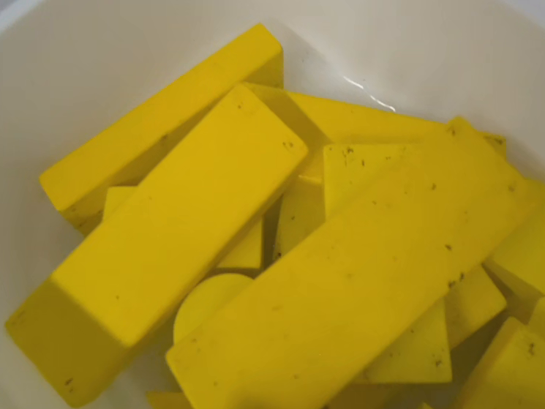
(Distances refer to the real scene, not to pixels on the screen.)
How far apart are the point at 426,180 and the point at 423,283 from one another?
0.086 feet

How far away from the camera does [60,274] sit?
139mm

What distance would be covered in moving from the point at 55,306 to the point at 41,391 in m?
0.021

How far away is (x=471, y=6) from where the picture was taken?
14.6 centimetres

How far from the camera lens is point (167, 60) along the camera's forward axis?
18.3cm

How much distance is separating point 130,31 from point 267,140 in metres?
0.064

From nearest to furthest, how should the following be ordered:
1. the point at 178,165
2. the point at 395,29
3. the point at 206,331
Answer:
the point at 206,331 < the point at 178,165 < the point at 395,29

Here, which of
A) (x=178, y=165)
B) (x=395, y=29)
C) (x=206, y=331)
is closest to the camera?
(x=206, y=331)

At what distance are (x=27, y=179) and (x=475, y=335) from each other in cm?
14.7

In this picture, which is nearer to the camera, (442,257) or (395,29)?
(442,257)

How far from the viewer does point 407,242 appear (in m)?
0.129

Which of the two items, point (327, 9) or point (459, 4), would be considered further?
point (327, 9)

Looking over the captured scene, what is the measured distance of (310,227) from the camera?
0.146 meters

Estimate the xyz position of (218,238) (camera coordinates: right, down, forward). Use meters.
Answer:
(-0.015, 0.008, 0.137)

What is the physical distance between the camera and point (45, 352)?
0.134 m

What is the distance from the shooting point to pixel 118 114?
0.588 ft

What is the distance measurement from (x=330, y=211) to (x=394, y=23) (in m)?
0.073

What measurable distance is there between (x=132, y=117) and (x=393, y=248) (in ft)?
0.300

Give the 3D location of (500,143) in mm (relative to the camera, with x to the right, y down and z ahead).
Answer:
(78, -20, 167)

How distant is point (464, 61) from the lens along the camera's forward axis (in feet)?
0.520

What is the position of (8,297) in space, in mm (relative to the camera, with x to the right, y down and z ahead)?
(-77, 25, 144)

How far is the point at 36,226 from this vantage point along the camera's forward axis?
0.536 feet
